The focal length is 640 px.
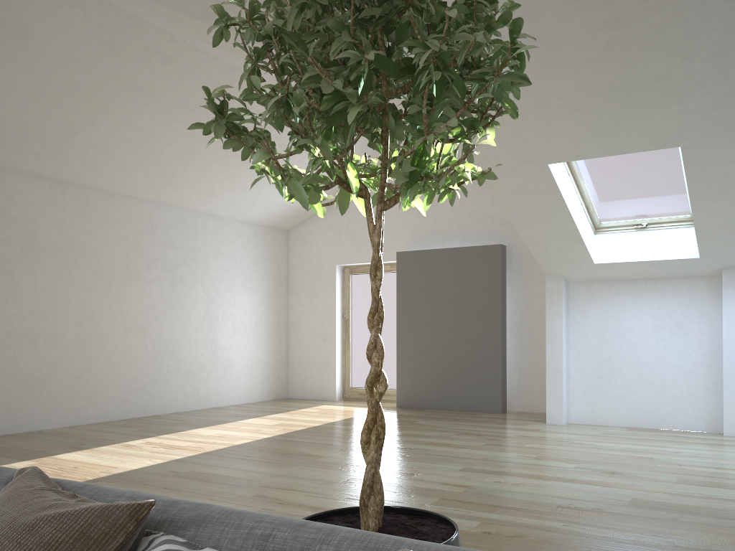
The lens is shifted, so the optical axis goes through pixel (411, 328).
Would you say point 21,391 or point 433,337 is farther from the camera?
point 433,337

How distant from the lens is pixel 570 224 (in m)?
6.27

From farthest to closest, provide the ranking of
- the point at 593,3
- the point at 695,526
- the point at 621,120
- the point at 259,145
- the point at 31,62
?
the point at 31,62 > the point at 621,120 > the point at 593,3 > the point at 695,526 > the point at 259,145

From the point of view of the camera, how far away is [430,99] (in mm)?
1540

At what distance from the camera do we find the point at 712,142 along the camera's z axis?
4823 millimetres

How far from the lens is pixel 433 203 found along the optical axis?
30.4ft

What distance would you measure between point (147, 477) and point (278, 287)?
6.03 m

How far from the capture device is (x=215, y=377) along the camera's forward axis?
9160mm

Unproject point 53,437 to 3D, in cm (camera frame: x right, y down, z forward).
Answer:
(-363, 110, 645)

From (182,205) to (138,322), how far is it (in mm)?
1715

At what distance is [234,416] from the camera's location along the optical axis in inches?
320

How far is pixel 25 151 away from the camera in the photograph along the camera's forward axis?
6466 mm

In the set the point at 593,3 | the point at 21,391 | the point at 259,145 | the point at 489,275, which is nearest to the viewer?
the point at 259,145

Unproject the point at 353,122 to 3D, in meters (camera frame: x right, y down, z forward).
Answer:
(-0.12, -0.43, 1.32)

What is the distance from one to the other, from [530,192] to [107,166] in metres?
4.74

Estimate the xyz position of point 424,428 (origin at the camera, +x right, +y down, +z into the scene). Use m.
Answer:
(0.14, 1.11, 7.02)

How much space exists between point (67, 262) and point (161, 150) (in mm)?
1660

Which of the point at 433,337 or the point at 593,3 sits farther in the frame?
the point at 433,337

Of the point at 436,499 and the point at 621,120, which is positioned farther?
the point at 621,120

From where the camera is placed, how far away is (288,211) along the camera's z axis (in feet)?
32.3

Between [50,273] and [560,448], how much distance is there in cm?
574

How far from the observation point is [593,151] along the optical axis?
5.16 m

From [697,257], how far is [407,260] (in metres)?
3.99
